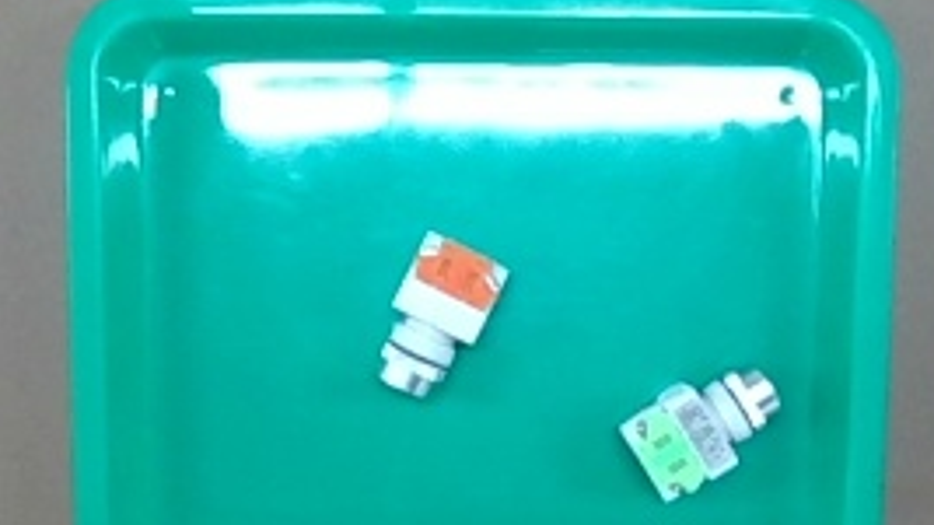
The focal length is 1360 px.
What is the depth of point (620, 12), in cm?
53.8
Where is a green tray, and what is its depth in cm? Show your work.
Pixel: (666, 152)
Endpoints: (72, 306), (891, 316)
Size in pixels = sqrt((891 - 72)**2 + (316 - 306)**2) = 819 px
True size ~ 33.1 cm
Depth = focal length * true size / size in pixels = 1360 * 33.1 / 819 = 55.0 cm
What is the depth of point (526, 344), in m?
0.58
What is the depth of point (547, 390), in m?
0.58
